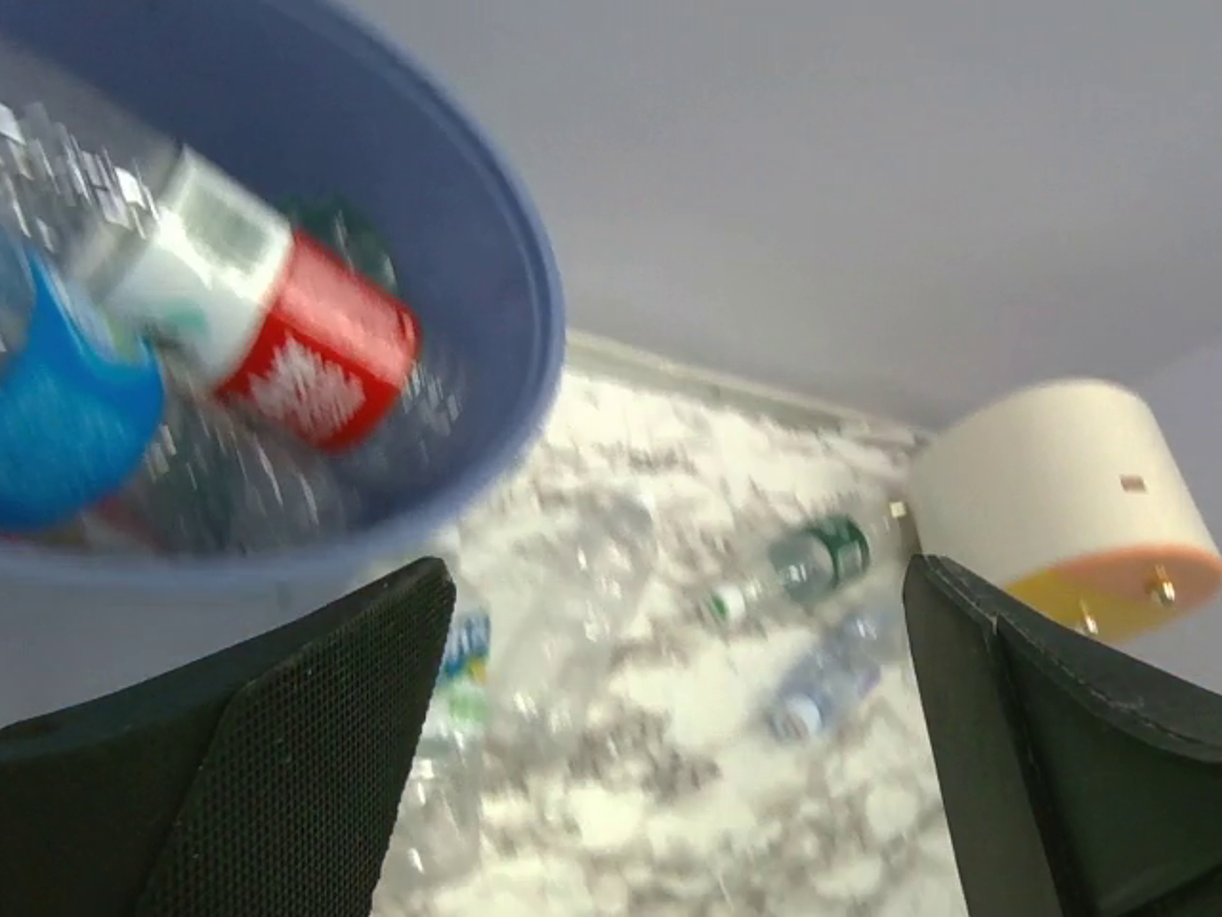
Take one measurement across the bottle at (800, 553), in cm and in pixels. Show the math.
Physical span ≈ 6.3 cm
Opposite edges: (789, 530), (823, 598)
Apparent span = √((823 - 789)² + (598 - 530)²) = 76 px
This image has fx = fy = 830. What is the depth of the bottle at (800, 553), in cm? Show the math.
Distance from the camera = focal length × physical span / apparent span = 830 × 6.3 / 76 = 68.8 cm
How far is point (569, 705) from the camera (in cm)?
54.2
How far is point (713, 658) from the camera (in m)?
0.64
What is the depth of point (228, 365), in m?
0.25
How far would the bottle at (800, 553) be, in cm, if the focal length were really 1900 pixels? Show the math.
Distance from the camera = focal length × physical span / apparent span = 1900 × 6.3 / 76 = 157.5 cm
